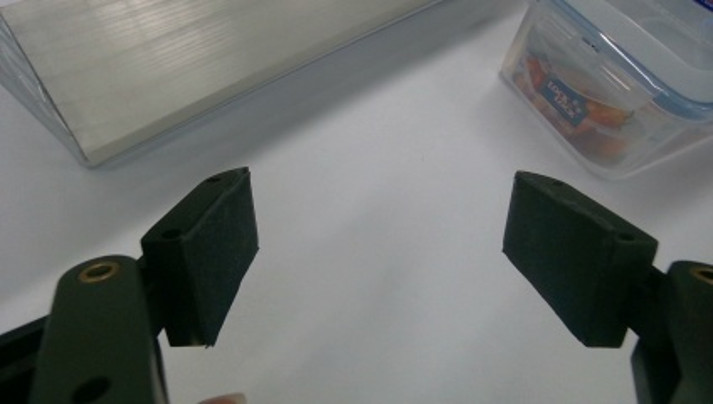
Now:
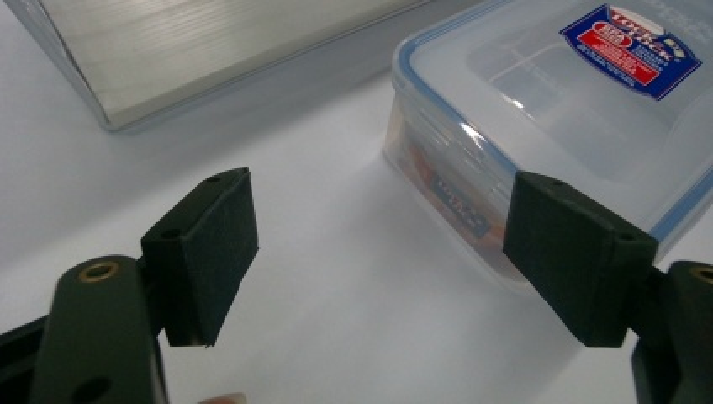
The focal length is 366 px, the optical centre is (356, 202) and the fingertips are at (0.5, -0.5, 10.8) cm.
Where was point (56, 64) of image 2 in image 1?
[27, 108]
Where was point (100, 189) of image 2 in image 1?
[82, 225]
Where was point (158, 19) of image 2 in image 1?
[135, 54]
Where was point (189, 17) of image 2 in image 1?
[166, 50]
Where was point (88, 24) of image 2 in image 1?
[65, 63]
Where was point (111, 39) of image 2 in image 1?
[88, 77]
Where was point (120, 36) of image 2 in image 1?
[96, 73]
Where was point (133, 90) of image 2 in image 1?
[111, 125]
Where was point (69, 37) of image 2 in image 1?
[47, 77]
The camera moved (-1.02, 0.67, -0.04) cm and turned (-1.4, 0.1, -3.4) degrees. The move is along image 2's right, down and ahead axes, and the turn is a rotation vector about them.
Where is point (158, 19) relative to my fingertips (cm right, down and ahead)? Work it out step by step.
In image 1: (135, 54)
Lens distortion: small
Without the rotation = (135, 54) rotated by (1.4, -0.1, 3.4) degrees = (141, 30)
Disparity in x = 141 − 158 = -17 px
Pixels from centre = 141 − 356 = -215 px
Depth = (focal length × move right − pixels from centre × move ahead) / disparity = (366 × (-1.02) − (-215) × (-0.04)) / (-17) = (-373.32 − 8.6) / (-17) = -381.92 / (-17) = 22.5 cm
Right of the camera ≈ -12.3 cm
Down from the camera ≈ -11.4 cm
From the fingertips = (right, down, depth) − fingertips = (-12.3, -11.4, 22.5) − (0.5, -0.5, 10.8) = (-12.8, -10.9, 11.7) cm
Between the fingers? no
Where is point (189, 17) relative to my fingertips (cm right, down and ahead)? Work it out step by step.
In image 1: (166, 50)
Lens distortion: small
Without the rotation = (166, 50) rotated by (1.4, -0.1, 3.4) degrees = (173, 28)
Disparity in x = 173 − 189 = -16 px
Pixels from centre = 173 − 356 = -183 px
Depth = (focal length × move right − pixels from centre × move ahead) / disparity = (366 × (-1.02) − (-183) × (-0.04)) / (-16) = (-373.32 − 7.32) / (-16) = -380.64 / (-16) = 23.8 cm
Right of the camera ≈ -11.0 cm
Down from the camera ≈ -12.1 cm
From the fingertips = (right, down, depth) − fingertips = (-11.0, -12.1, 23.8) − (0.5, -0.5, 10.8) = (-11.5, -11.6, 13.0) cm
Between the fingers? no
